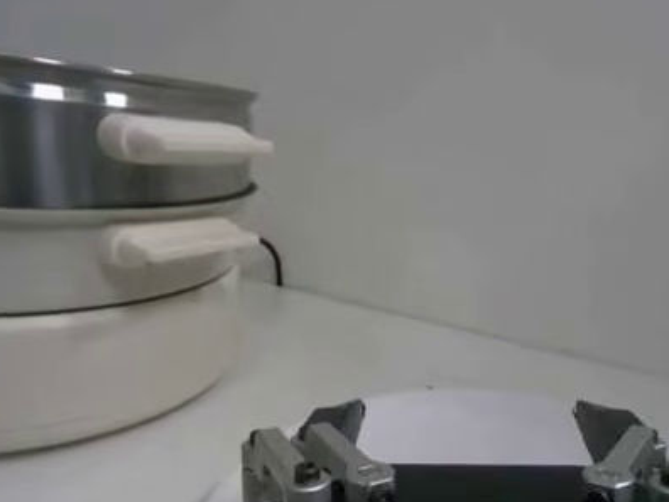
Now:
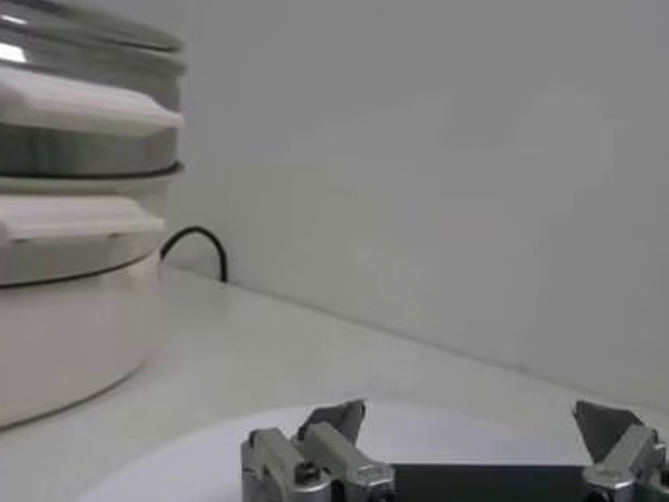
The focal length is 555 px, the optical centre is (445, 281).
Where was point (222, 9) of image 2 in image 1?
[264, 31]
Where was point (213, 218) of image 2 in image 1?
[272, 228]
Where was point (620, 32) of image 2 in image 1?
[646, 32]
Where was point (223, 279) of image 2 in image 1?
[279, 283]
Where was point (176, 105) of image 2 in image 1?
[252, 130]
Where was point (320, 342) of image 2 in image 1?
[378, 337]
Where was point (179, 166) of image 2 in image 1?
[254, 185]
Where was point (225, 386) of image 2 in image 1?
[305, 382]
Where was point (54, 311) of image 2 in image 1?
[169, 322]
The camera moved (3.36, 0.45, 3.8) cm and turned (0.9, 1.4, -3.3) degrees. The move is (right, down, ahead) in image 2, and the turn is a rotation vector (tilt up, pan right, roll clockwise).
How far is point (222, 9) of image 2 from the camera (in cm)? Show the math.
In image 1: (264, 31)
Lens distortion: small
Without the rotation = (264, 31) rotated by (-0.9, -1.4, 3.3) degrees = (265, 29)
Disparity in x = 265 - 222 = 43 px
Pixels from centre = 265 - 445 = -180 px
Depth = (focal length × move right - pixels from centre × move ahead) / disparity = (555 × 3.36 - (-180) × 3.8) / 43 = (1864.8 - (-684)) / 43 = 2548.8 / 43 = 59.3 cm
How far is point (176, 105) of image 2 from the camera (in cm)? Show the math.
In image 1: (252, 130)
Lens distortion: small
Without the rotation = (252, 130) rotated by (-0.9, -1.4, 3.3) degrees = (246, 127)
Disparity in x = 246 - 176 = 70 px
Pixels from centre = 246 - 445 = -199 px
Depth = (focal length × move right - pixels from centre × move ahead) / disparity = (555 × 3.36 - (-199) × 3.8) / 70 = (1864.8 - (-756.2)) / 70 = 2621 / 70 = 37.4 cm
